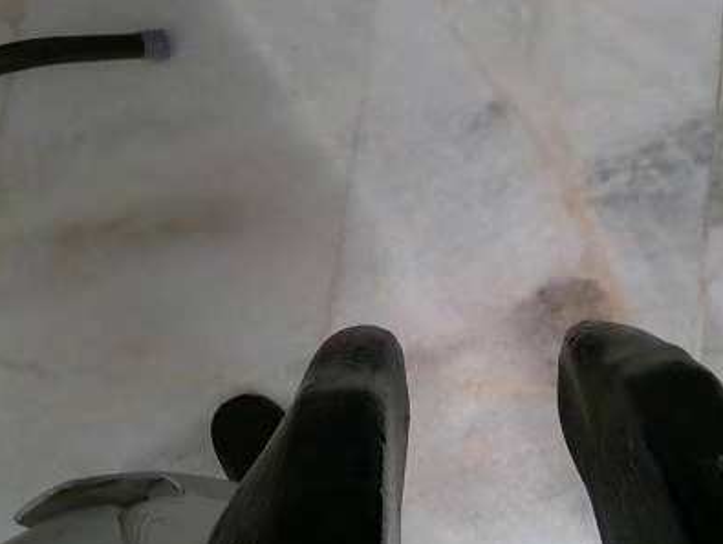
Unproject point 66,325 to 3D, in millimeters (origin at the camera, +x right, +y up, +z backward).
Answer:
(-269, -49, -686)

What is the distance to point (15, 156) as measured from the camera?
2.342 ft

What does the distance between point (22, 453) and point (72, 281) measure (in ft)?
0.528

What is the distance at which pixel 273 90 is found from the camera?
704 millimetres

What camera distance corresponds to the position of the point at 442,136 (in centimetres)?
68.6

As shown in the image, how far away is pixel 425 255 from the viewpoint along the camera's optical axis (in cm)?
67.3

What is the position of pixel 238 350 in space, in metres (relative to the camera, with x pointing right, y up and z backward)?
(-0.111, -0.071, -0.671)

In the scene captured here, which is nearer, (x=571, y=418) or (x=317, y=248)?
(x=571, y=418)

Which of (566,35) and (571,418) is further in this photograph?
(566,35)

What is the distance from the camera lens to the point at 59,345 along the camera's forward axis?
2.244ft

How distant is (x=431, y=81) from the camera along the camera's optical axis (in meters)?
0.693

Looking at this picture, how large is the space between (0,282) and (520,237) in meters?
0.481

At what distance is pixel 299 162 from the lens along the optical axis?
2.268 ft

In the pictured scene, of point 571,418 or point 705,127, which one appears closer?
point 571,418

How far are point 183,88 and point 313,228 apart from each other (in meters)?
0.183

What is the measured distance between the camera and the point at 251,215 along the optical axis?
68.7 centimetres

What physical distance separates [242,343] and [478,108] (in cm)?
30.7
